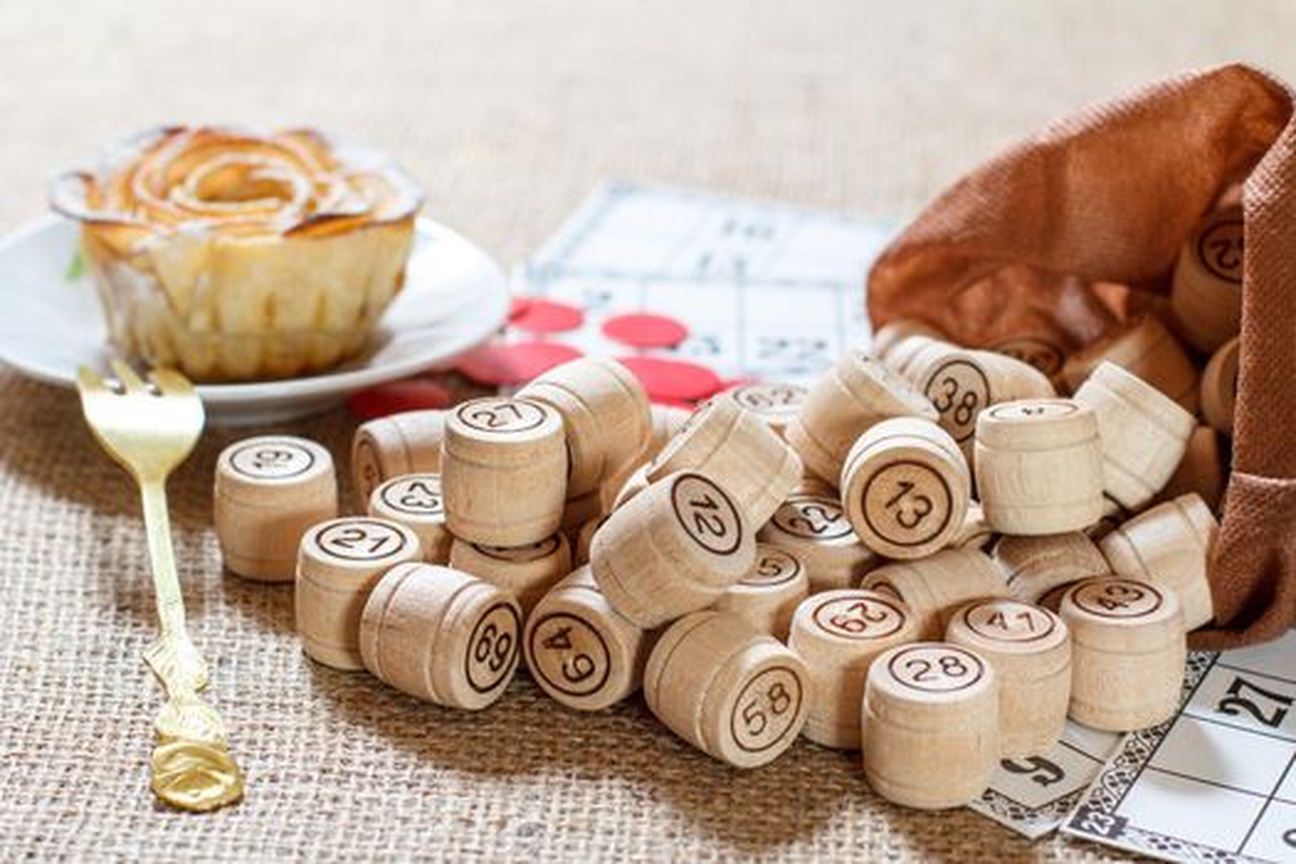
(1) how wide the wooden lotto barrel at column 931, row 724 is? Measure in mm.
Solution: roughly 26mm
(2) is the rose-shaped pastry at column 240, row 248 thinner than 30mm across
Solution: no
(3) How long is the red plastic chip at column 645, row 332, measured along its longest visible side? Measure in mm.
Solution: roughly 22mm
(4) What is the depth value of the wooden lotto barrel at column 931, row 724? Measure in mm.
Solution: roughly 594mm
